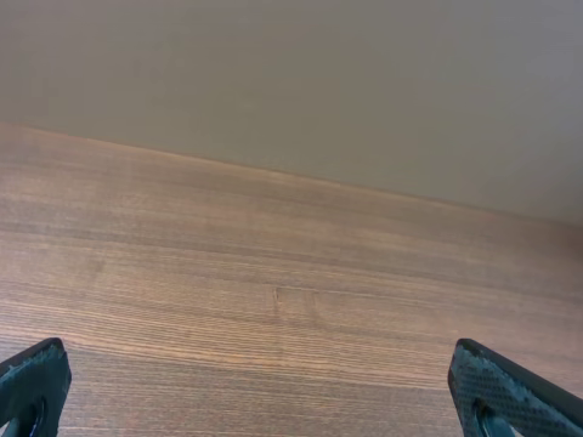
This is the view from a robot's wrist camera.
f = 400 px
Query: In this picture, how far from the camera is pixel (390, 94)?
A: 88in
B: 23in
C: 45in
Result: B
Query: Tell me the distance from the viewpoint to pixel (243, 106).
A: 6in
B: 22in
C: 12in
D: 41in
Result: B
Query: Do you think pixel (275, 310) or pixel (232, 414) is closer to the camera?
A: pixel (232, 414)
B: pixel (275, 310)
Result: A
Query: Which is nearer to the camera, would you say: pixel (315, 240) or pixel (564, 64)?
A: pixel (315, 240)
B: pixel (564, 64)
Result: A
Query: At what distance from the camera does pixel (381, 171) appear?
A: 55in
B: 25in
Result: B
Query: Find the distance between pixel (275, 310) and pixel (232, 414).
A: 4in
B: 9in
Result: A
